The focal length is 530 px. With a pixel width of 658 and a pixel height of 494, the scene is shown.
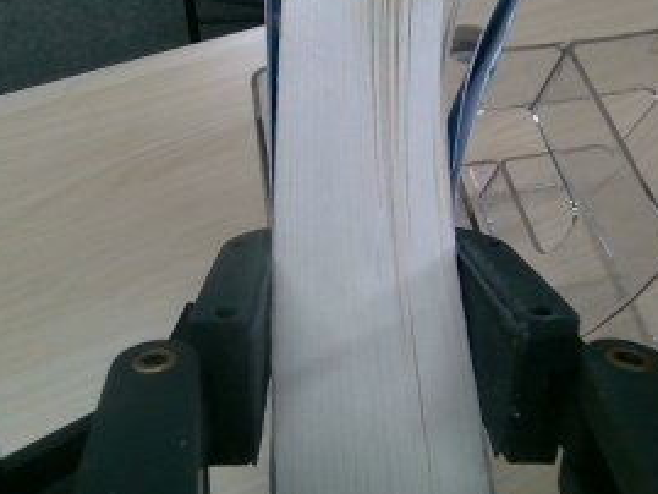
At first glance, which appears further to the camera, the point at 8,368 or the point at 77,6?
the point at 77,6

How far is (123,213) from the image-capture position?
0.361 m

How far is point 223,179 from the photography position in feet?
1.254

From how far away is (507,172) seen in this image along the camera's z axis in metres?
0.411

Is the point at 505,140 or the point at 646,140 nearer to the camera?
the point at 646,140

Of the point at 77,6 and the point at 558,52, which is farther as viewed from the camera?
the point at 77,6

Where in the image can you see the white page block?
(368, 165)

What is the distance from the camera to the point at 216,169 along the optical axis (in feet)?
1.264

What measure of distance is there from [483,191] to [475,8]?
19.9cm

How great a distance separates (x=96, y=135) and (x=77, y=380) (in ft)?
0.595

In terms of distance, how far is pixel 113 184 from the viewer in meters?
0.371

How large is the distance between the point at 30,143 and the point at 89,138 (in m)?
0.042

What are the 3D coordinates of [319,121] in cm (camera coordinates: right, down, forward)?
(-0.2, -2.4, 9.9)

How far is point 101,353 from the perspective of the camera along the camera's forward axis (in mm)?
318

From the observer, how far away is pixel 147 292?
0.338 metres

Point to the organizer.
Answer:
(602,150)

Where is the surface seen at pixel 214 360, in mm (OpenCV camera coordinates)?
(-16, 16, 74)

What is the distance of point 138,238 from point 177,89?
0.440 feet

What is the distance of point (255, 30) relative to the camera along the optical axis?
0.453 meters
